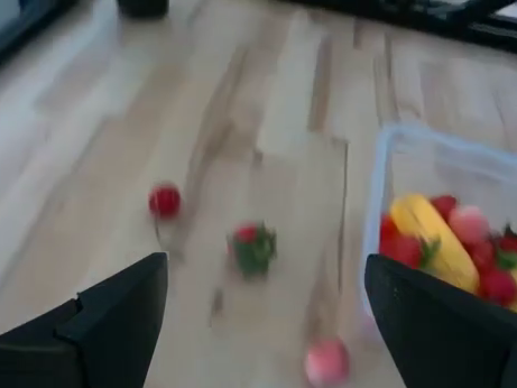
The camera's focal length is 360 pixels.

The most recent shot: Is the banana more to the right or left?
Right
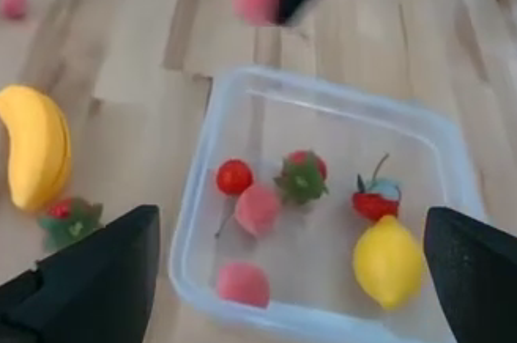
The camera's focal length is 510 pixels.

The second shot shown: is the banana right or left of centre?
Left
